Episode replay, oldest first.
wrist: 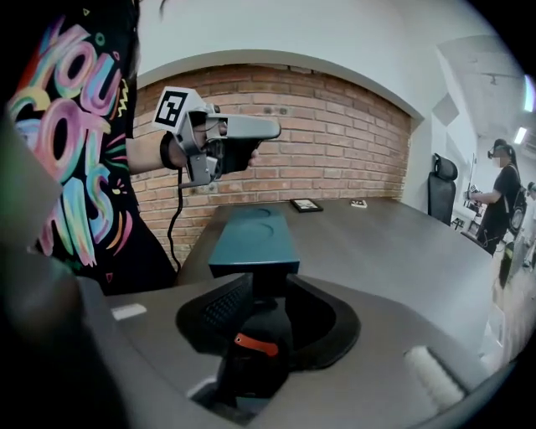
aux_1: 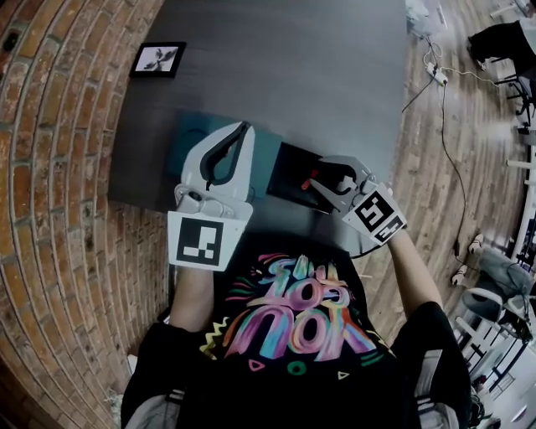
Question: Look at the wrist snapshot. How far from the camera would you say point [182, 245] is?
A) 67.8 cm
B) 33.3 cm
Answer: A) 67.8 cm

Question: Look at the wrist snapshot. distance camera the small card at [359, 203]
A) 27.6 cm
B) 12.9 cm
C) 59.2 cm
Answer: C) 59.2 cm

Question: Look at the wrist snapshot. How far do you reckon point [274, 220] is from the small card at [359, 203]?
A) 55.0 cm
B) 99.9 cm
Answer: A) 55.0 cm

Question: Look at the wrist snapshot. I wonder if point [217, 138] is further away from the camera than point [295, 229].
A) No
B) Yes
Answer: A) No

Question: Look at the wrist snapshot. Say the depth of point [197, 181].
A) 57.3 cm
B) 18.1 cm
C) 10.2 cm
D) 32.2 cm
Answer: B) 18.1 cm

